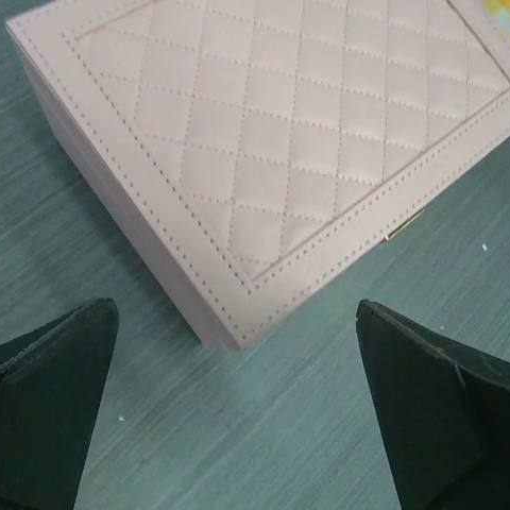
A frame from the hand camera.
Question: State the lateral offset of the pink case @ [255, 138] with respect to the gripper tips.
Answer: right by 0.9cm

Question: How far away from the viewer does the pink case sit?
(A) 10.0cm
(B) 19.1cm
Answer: B

